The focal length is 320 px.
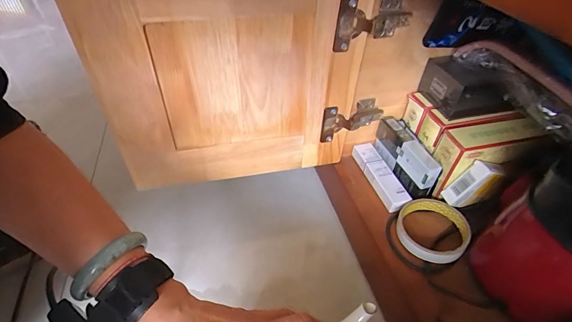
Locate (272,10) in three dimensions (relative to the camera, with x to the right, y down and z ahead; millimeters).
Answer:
(-14, -154, 334)

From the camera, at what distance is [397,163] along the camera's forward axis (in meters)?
0.474

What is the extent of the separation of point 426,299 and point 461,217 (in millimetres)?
124

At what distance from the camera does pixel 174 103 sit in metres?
0.384

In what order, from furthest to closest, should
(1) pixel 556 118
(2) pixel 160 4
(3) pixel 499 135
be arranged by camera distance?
1. (3) pixel 499 135
2. (1) pixel 556 118
3. (2) pixel 160 4

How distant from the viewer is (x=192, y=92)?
38.0 cm

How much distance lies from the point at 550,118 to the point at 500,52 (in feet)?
0.307

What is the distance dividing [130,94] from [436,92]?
384 millimetres

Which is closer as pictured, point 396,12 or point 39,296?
point 396,12

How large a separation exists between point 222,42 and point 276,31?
60 millimetres

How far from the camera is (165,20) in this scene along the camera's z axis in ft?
1.041

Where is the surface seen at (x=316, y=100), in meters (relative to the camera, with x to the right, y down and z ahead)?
(0.040, -0.079, 0.428)

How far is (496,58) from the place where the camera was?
1.285 feet

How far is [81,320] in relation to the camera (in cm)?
24.9

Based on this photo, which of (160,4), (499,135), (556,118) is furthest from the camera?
(499,135)

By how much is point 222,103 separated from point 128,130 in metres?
0.116

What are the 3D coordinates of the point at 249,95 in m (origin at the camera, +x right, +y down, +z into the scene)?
(-0.046, -0.080, 0.401)

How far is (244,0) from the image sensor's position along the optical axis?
0.321 metres

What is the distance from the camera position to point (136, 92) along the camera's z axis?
0.361m

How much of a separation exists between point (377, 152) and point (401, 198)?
3.54 inches

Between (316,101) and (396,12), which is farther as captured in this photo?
(316,101)

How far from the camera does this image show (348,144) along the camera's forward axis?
0.514 m
